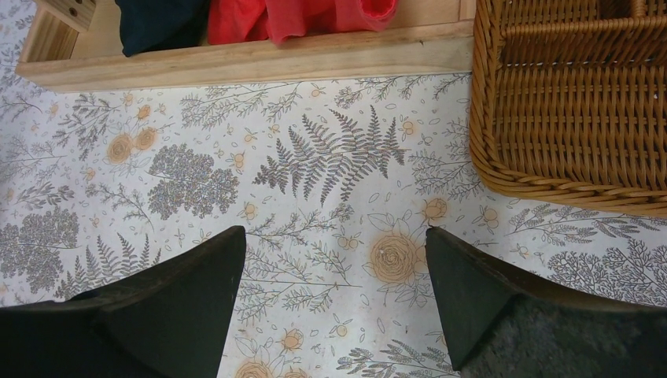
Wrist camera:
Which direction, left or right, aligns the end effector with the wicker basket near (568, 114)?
Right
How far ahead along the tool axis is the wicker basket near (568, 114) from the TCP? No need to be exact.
14 centimeters
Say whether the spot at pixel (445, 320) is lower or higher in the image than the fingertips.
Lower
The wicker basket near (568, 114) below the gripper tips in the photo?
No
